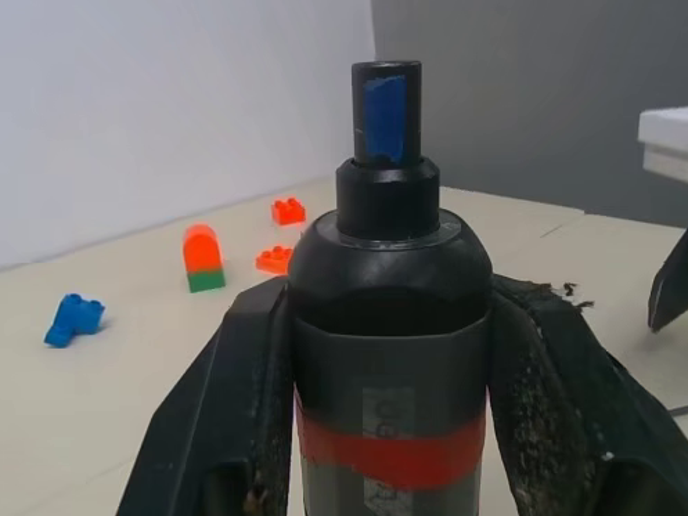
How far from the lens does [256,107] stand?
0.736 metres

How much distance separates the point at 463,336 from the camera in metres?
0.081

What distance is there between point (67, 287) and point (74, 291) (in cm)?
1.5

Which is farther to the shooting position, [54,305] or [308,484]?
[54,305]

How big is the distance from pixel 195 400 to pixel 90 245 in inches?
25.02

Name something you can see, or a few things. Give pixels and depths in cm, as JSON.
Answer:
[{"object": "electric screwdriver", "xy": [386, 365], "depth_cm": 8.0}]

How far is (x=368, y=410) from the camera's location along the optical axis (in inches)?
3.25

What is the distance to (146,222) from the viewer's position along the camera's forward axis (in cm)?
67.5

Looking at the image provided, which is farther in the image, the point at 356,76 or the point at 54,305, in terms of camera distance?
the point at 54,305

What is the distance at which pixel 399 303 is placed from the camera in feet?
0.256

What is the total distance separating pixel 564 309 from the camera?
0.078 meters

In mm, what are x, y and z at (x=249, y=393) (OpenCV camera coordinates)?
(-11, 16, 67)

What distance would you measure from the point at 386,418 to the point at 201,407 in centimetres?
2.9

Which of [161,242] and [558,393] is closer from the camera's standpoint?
[558,393]

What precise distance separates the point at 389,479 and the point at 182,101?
0.656 meters

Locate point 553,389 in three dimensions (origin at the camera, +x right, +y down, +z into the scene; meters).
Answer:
(0.025, 0.016, 0.066)

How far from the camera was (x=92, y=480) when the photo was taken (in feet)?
0.912

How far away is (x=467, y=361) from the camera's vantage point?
0.272 ft
